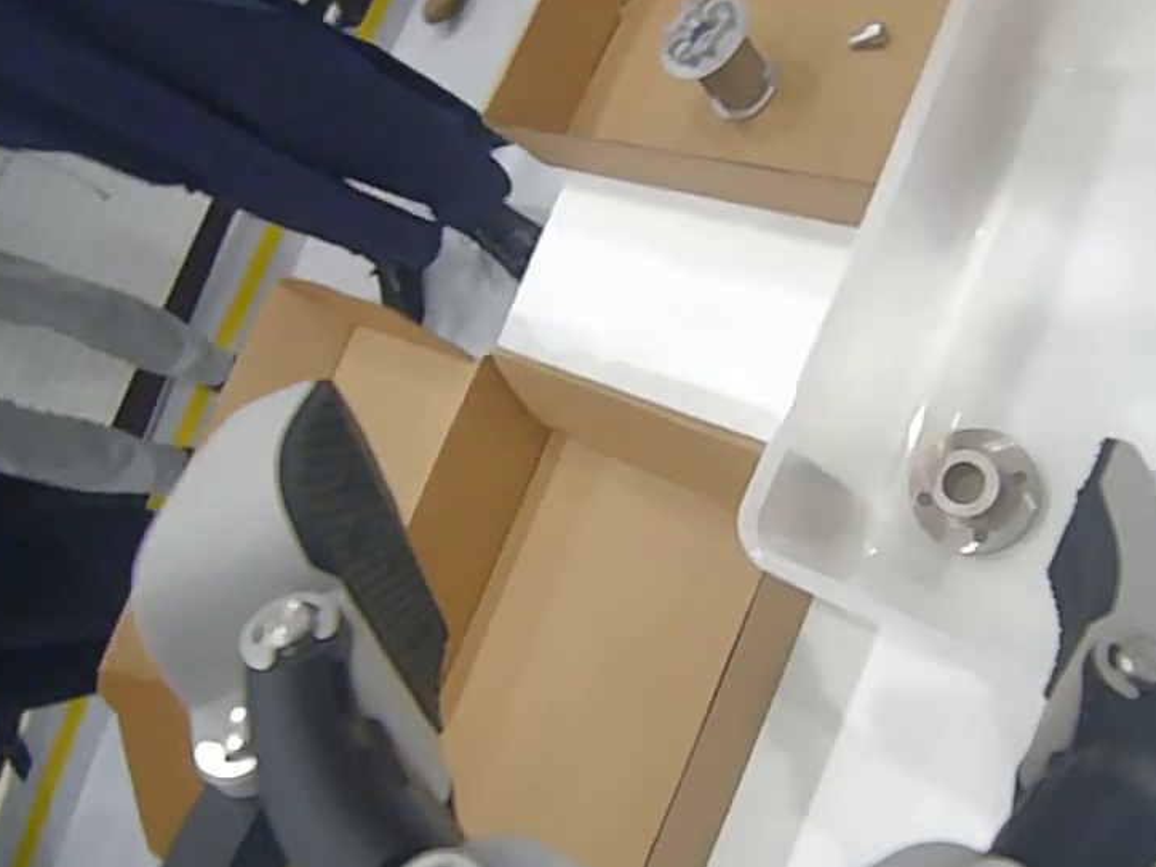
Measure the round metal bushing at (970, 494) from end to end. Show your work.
Actual span: about 5.5 cm
Endpoints: (918, 520), (1033, 463)
Span in the image = sqrt((1033 - 918)^2 + (520 - 463)^2) = 128 px
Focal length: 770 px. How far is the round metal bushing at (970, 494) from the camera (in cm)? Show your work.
Depth = focal length * actual span / span in the image = 770 * 5.5 / 128 = 33.1 cm
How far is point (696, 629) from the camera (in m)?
0.387
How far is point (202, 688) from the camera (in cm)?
8.4
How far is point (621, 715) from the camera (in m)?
0.393
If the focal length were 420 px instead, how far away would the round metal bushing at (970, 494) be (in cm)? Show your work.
Depth = focal length * actual span / span in the image = 420 * 5.5 / 128 = 18.0 cm
